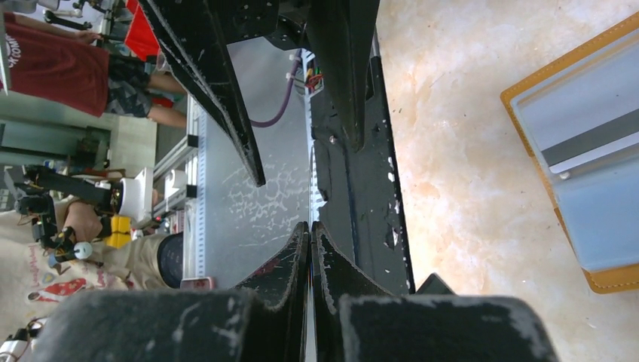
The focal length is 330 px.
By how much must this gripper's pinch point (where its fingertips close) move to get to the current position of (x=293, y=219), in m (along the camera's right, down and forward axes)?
(-0.032, 0.030, 0.301)

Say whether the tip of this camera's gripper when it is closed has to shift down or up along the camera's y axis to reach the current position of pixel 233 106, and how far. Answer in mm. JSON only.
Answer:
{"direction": "up", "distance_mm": 52}

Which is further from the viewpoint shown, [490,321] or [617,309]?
[617,309]

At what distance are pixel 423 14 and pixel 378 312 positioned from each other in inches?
14.57

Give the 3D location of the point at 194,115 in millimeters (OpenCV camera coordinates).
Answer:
(-301, -162, 782)

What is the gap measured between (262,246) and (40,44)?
220.5 cm

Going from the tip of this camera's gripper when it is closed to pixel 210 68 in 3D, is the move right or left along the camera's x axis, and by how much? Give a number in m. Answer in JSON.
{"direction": "left", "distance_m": 0.037}

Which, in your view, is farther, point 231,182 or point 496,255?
point 231,182

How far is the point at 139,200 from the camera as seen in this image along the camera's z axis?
0.894 m

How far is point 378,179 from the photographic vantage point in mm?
353

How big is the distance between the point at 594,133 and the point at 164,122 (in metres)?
2.567

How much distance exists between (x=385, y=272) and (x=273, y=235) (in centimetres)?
20.5

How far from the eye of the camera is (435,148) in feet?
1.010

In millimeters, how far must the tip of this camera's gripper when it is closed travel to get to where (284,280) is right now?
67

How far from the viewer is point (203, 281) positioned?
0.633 m

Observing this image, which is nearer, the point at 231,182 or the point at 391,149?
the point at 391,149

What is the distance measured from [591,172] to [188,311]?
0.856 ft

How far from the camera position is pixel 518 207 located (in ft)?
0.817

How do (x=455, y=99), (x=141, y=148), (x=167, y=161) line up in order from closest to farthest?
(x=455, y=99) → (x=167, y=161) → (x=141, y=148)

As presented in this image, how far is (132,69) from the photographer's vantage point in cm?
217.3

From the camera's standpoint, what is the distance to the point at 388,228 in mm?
336

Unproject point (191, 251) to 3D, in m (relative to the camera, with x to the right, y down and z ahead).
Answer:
(-0.278, 0.148, 0.706)

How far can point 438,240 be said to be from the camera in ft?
0.970

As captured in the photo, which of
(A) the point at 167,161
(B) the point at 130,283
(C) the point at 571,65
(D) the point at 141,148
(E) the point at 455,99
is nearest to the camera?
(C) the point at 571,65

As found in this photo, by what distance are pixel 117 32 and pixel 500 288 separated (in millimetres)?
2917

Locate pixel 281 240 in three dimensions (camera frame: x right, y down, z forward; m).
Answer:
(-0.055, 0.082, 0.468)

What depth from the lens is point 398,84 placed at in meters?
0.349
